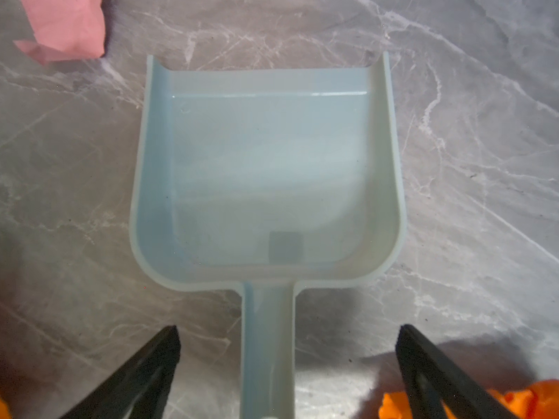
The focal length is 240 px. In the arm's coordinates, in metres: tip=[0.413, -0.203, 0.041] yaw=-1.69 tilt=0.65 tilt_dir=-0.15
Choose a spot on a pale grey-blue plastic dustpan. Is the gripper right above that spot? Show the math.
Pale grey-blue plastic dustpan: pixel (268, 198)
Spot straight below the gripper: (287, 340)
Offset right in the image ~ -0.010 m
Offset up in the image ~ 0.059 m
Image right, in the arm's axes = (cos(yaw), sin(yaw)) = (cos(-1.69), sin(-1.69)) = (-0.119, -0.993)
Image up, in the arm's axes = (-sin(yaw), cos(yaw)) = (0.993, -0.119)
Move = offset right * image right + offset up * image up = -0.010 * (-0.119, -0.993) + 0.059 * (0.993, -0.119) = (0.060, 0.003) m
Goal = tip + move = (0.413, -0.203) + (0.060, 0.003) = (0.473, -0.200) m
Length of the move = sqrt(0.060**2 + 0.003**2) = 0.060 m
Lined up (within 0.02 m)? 0.060 >= 0.02, so no
